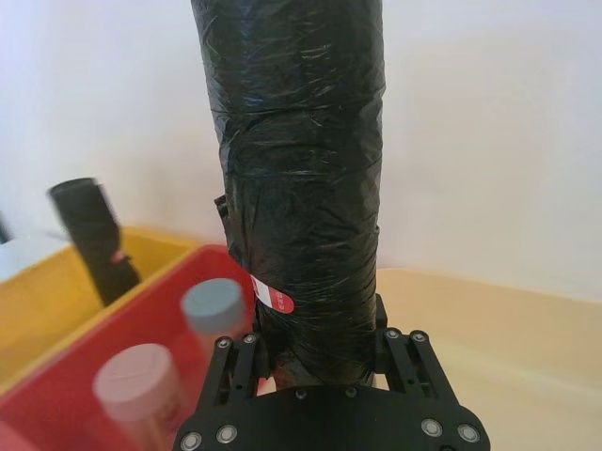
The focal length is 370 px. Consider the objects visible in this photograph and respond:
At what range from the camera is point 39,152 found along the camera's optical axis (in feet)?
2.14

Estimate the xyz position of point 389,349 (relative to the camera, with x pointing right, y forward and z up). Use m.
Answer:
(0.033, 0.140, -0.047)

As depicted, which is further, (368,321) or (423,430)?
(368,321)

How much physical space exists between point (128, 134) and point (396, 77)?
0.39 meters

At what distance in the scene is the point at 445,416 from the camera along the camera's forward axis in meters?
0.10

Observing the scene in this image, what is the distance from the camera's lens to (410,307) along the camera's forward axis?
13.24 inches

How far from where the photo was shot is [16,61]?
0.55 metres

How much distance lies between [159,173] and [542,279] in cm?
46.8

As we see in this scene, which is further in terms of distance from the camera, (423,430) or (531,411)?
(531,411)

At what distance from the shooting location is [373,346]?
5.73 inches

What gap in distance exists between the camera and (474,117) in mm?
253

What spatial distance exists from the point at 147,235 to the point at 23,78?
0.35 metres

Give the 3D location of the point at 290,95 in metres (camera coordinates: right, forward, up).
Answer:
(-0.003, 0.094, 0.033)

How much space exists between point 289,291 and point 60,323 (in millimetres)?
440

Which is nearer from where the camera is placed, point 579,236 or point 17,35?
point 579,236

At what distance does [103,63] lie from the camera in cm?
46.4

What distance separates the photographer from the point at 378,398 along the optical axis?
11.0cm

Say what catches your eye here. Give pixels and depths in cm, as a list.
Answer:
- garbage bag [301, 169]: 10.3 cm
